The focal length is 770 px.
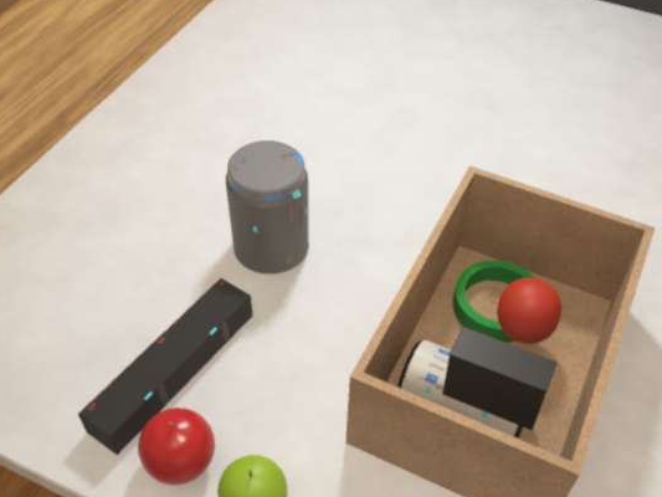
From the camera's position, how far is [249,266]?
87.6 cm

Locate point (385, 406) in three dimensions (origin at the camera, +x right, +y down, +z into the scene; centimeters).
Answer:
(4.7, 13.7, 66.2)

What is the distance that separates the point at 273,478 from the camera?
0.663 metres

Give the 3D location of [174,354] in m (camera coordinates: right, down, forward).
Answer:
(-0.155, 0.105, 0.764)

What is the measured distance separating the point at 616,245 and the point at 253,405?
41.1 cm

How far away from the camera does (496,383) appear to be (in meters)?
0.653

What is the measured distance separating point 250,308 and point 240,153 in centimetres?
16.6

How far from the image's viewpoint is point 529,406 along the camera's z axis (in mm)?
653

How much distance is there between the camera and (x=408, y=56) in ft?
3.852

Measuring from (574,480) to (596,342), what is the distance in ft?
0.827

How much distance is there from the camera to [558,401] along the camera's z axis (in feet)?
2.539

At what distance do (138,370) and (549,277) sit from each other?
46.5cm

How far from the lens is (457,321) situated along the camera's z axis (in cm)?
84.0

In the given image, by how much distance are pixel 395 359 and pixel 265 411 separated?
0.466 feet

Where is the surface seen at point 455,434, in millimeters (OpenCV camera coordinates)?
(104, 155, 640)

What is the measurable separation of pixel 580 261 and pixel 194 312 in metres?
0.421

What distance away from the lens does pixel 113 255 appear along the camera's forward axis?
0.899 m

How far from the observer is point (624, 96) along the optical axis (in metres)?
1.118
